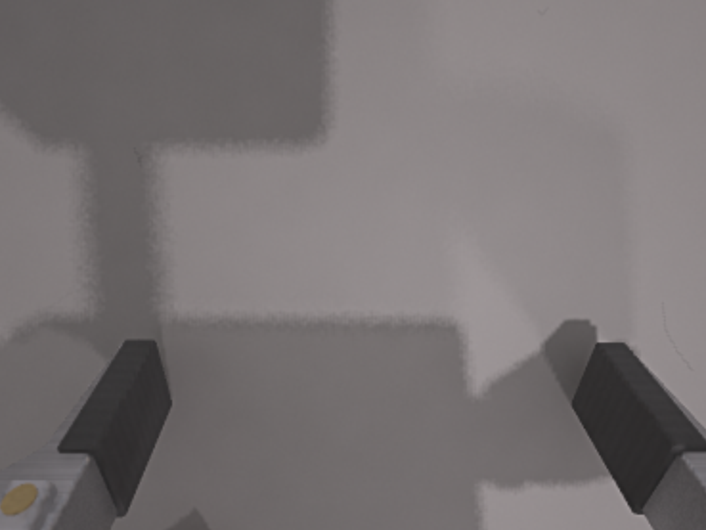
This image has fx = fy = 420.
Estimate the true distance between point (574,144) and point (490,44). Spell it out.
Three centimetres.

Measure the straight-line distance from point (529,324) to point (622,23). Spell it out.
Eight centimetres.

what's the real distance point (113,259) to point (272,230)
Spell it out.
Four centimetres.

Point (490,44) is how far from the camera? Spell it out.
Ten centimetres.

